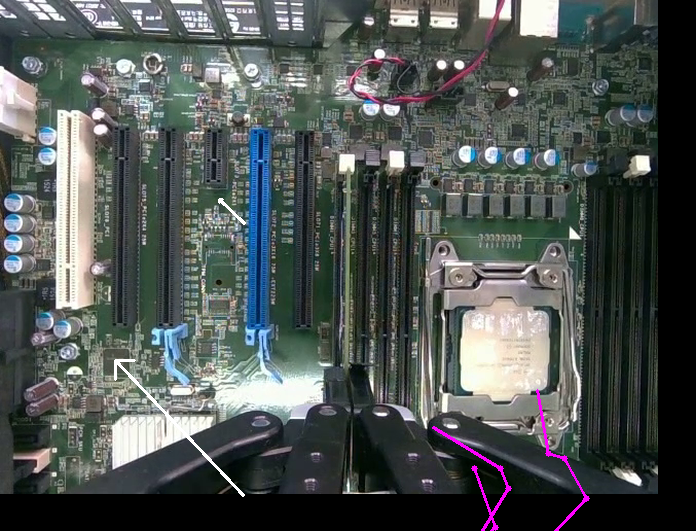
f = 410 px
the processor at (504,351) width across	4 cm
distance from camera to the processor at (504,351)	19 cm
